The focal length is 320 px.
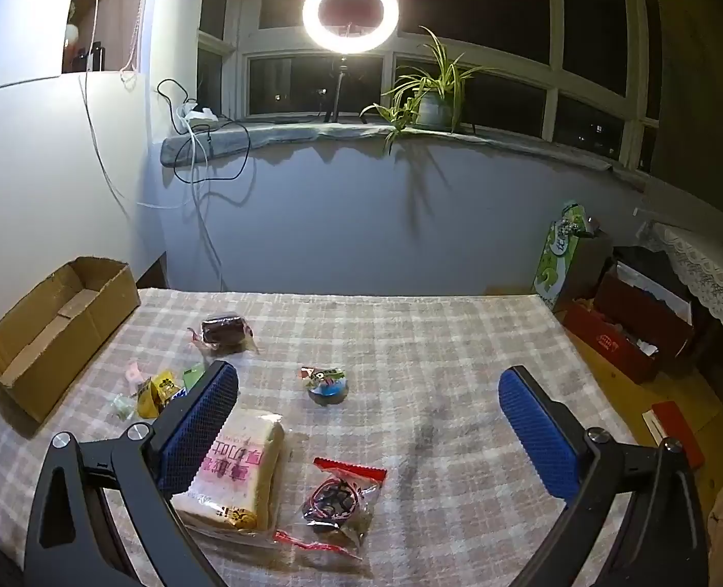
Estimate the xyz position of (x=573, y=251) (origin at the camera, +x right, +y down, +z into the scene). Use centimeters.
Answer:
(56.6, -10.3, 70.1)

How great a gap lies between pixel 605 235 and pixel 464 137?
0.536 meters

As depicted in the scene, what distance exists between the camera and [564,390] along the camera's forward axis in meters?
0.283

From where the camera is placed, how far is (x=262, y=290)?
34.62 inches

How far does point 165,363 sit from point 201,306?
4.33 inches

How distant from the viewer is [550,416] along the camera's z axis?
7.3 cm

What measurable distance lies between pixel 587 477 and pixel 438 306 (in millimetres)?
368

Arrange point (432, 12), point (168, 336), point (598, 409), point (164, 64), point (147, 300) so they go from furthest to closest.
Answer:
point (432, 12) > point (164, 64) > point (147, 300) > point (168, 336) > point (598, 409)

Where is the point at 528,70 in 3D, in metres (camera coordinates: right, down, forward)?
(0.852, -1.121, 1.138)

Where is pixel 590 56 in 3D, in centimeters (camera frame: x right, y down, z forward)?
(129.3, -131.0, 102.3)

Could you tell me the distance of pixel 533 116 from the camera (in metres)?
1.295

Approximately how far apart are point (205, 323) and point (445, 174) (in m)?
0.652

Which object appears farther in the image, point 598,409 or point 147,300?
point 147,300

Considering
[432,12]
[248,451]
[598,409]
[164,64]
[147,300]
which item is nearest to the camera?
[248,451]

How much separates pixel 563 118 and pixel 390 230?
4.471 ft

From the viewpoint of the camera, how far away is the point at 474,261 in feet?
2.798

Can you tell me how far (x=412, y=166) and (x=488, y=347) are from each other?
0.526m

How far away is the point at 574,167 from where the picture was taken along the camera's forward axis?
70.4 centimetres

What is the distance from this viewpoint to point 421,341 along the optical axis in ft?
1.170

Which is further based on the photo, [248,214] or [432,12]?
[432,12]

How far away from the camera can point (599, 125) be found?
1.255 meters

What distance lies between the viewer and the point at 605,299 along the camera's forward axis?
659 mm

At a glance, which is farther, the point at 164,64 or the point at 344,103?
the point at 344,103
